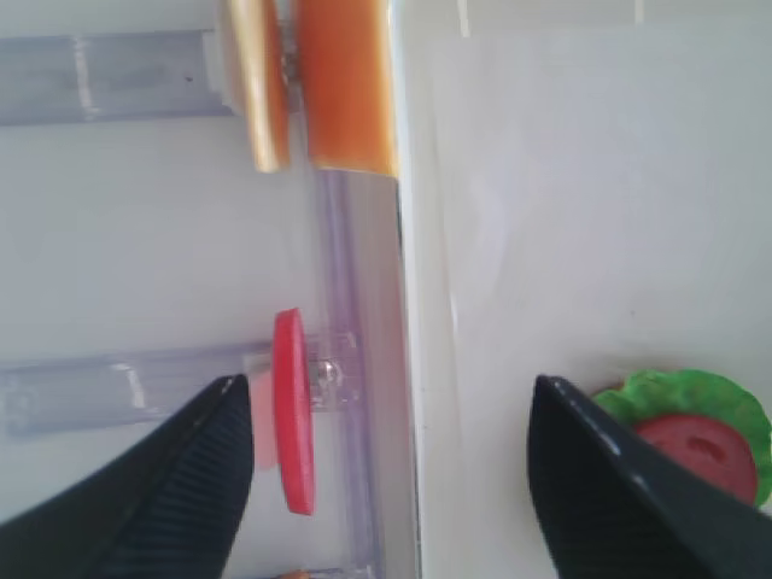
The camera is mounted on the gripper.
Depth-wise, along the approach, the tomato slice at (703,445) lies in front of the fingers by 0.127 m.
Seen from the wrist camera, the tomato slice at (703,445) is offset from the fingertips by 0.150 m to the right.
